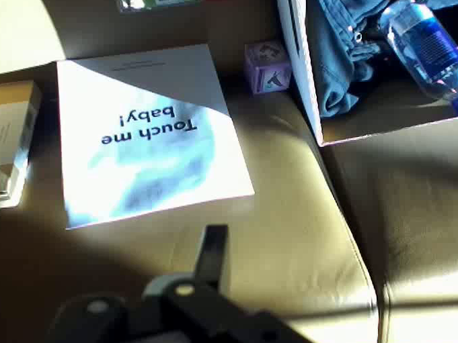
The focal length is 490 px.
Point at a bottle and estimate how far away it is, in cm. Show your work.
Location: (430, 54)
Edges: (411, 74), (454, 42)
Span in pixels = sqrt((454 - 411)**2 + (74 - 42)**2) = 54 px
True span ~ 6.8 cm
Depth = focal length * true span / span in pixels = 490 * 6.8 / 54 = 61.7 cm
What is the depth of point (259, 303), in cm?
58.3
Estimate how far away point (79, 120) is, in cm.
68.6
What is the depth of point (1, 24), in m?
0.70
